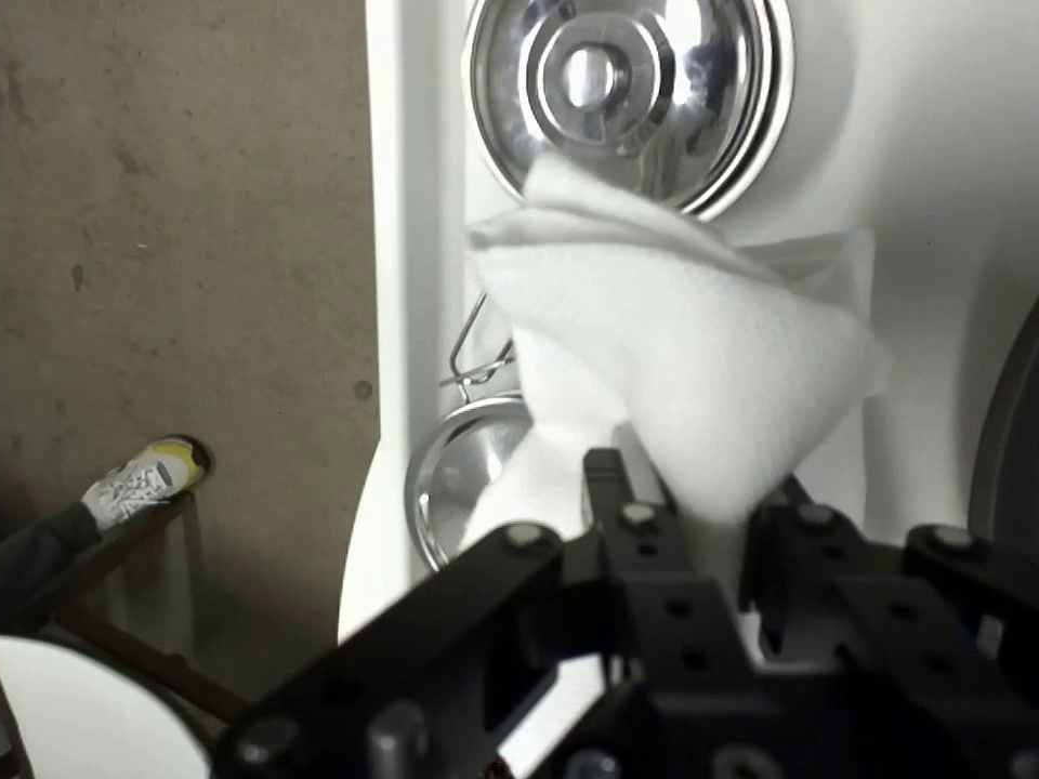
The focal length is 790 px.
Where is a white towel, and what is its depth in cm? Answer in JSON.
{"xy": [688, 339], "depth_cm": 14.5}
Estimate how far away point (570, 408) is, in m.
0.167
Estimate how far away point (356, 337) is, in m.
1.306
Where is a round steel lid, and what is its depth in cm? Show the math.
Pixel: (621, 82)
Edge pixels: (470, 105), (767, 105)
Apparent span = 767 - 470 = 297 px
True span ≈ 9.2 cm
Distance = focal length × true span / apparent span = 790 × 9.2 / 297 = 24.5 cm
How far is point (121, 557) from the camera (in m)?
1.517
